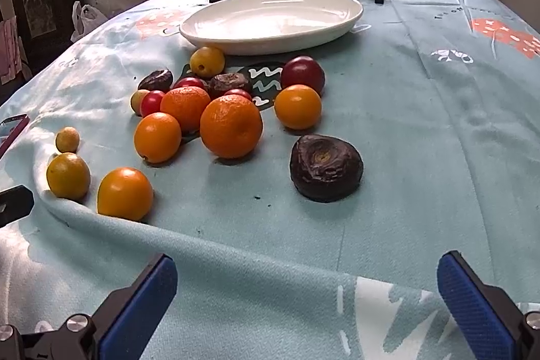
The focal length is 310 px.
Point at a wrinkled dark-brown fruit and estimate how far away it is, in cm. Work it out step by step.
Pixel: (325, 165)
Opposite edges: (289, 162), (361, 175)
Size in pixels = sqrt((361 - 289)^2 + (175 - 162)^2) = 73 px
Real size: about 4.5 cm
Distance from the camera = focal length * real size / size in pixels = 310 * 4.5 / 73 = 19.1 cm
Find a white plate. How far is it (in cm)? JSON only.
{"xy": [268, 22], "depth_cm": 43.2}
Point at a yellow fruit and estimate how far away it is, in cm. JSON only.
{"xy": [67, 172], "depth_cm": 18.6}
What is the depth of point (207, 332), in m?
0.126
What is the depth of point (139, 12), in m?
0.567
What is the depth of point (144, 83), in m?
0.295
